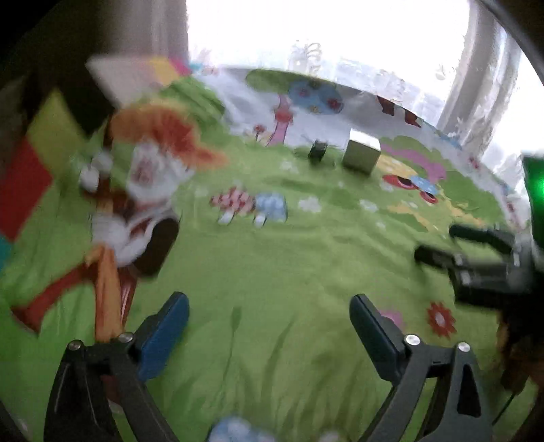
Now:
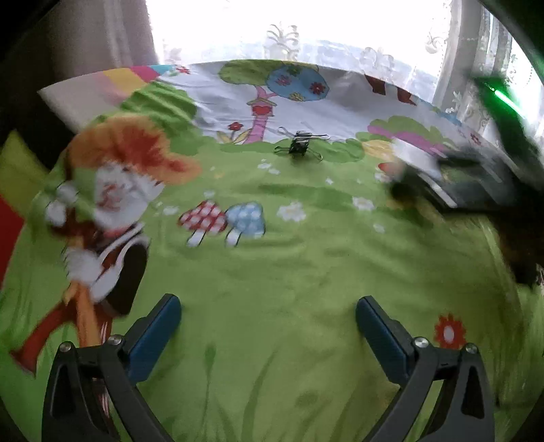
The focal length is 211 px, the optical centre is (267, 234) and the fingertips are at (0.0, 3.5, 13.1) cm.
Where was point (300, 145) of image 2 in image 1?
[318, 152]
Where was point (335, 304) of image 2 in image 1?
[344, 280]
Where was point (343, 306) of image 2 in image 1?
[351, 283]
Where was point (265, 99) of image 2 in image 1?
[286, 108]
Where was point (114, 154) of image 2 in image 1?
[151, 135]
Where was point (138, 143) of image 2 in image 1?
[174, 129]
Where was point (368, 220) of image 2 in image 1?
[372, 218]
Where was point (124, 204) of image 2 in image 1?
[157, 182]
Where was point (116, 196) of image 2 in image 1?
[149, 173]
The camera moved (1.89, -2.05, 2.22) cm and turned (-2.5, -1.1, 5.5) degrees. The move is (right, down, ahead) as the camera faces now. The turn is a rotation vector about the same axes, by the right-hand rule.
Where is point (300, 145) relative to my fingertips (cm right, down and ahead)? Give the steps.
Same point in image 1: (318, 152)
Lens distortion: small
Without the rotation = (318, 152) rotated by (2.5, 1.1, -5.5) degrees = (315, 136)
Parallax in x = 315 - 300 = 15 px
Pixels from centre = 315 - 267 = 48 px
Depth = (focal length · move right - pixels from centre · move ahead) / parallax = (211 · 1.89 - 48 · 2.22) / 15 = (398.79 - 106.56) / 15 = 292.23 / 15 = 19.5 cm
Right of the camera ≈ 3.3 cm
Down from the camera ≈ -8.9 cm
Offset = (right, down, depth) - fingertips = (3.3, -8.9, 19.5) - (0.0, 3.5, 13.1) = (3.3, -12.4, 6.4) cm
Between the fingers? no
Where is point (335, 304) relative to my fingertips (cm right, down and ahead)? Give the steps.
Same point in image 1: (344, 280)
Lens distortion: small
Without the rotation = (344, 280) rotated by (2.5, 1.1, -5.5) degrees = (352, 263)
Parallax in y = 263 - 304 = -41 px
Pixels from centre = 263 - 234 = 29 px
Depth = (focal length · move down - pixels from centre · move ahead) / parallax = (211 · (-2.05) - 29 · 2.22) / (-41) = (-432.55 - 64.38) / (-41) = -496.93 / (-41) = 12.1 cm
Right of the camera ≈ 4.2 cm
Down from the camera ≈ 4.3 cm
Offset = (right, down, depth) - fingertips = (4.2, 4.3, 12.1) - (0.0, 3.5, 13.1) = (4.2, 0.8, -1.0) cm
Between the fingers? maybe
